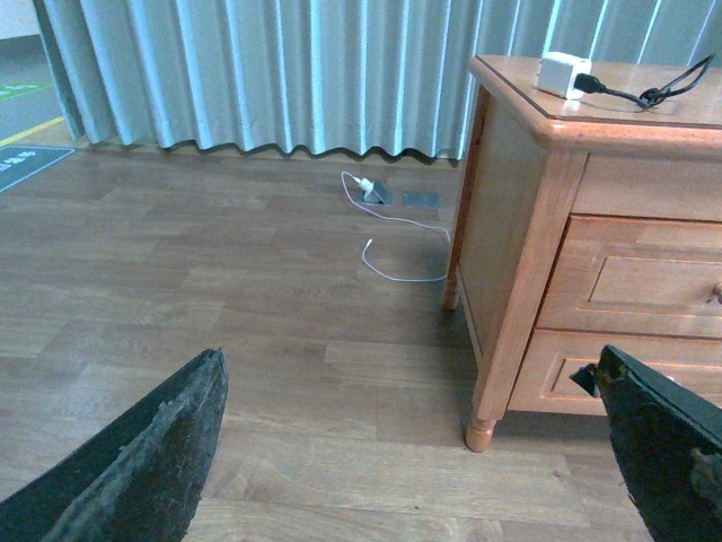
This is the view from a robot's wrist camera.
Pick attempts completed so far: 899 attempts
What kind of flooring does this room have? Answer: Greyish-brown wood-look planks
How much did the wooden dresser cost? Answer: Can't tell from the photo
Which one's nearer, point column 416, row 513 or the plank floor @ column 226, row 294? Answer: point column 416, row 513
I want to know how far point column 257, row 264 is from the camera. Answer: about 112.6 centimeters
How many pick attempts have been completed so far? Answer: 899 attempts
hey which is further back, point column 354, row 124 or point column 290, row 206 Answer: point column 354, row 124
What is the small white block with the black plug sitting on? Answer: On top of the wooden cabinet
